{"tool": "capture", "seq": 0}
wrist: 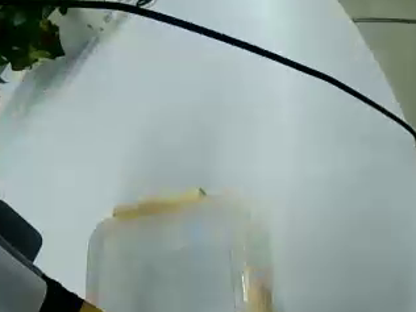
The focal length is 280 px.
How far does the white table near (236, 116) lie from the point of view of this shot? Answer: 28.2 centimeters
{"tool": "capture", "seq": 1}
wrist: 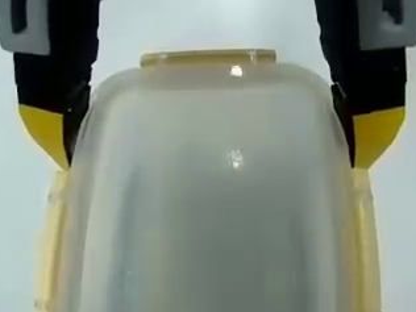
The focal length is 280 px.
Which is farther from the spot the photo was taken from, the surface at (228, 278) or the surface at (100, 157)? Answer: the surface at (100, 157)
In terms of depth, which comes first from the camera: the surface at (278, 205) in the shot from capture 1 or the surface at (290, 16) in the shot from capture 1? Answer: the surface at (278, 205) in the shot from capture 1
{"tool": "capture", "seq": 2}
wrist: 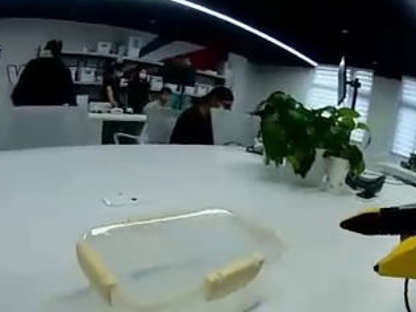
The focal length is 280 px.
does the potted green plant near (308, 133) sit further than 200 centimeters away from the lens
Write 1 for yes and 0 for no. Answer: 0
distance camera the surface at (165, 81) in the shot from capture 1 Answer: 18.2 centimeters
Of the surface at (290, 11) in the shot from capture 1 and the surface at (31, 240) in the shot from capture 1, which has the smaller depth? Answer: the surface at (31, 240) in the shot from capture 1
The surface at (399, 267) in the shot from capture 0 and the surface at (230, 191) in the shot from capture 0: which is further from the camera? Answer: the surface at (230, 191) in the shot from capture 0
